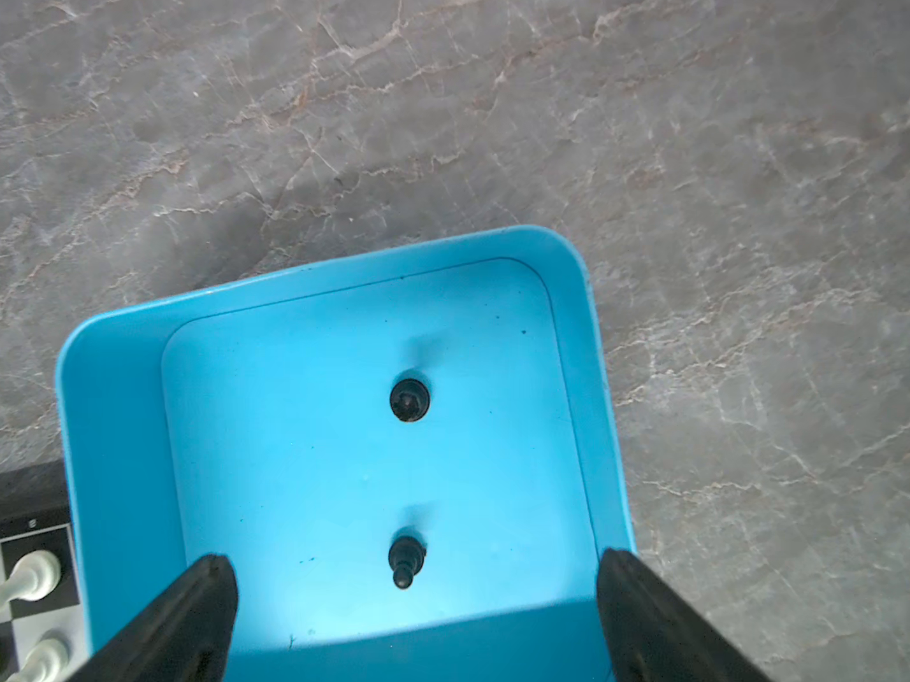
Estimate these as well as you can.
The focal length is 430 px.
(1) If a marble started at the pawn near <43, 667> and rolled straight toward the right edge of the photo, would it cross the photo's centre line?
Solution: yes
(2) Suppose a robot must pull the blue tray near <239, 447>, not push it, so it ends up further off-centre in the image. Which side of the blue tray near <239, 447> should the gripper hold, right or left?
Solution: left
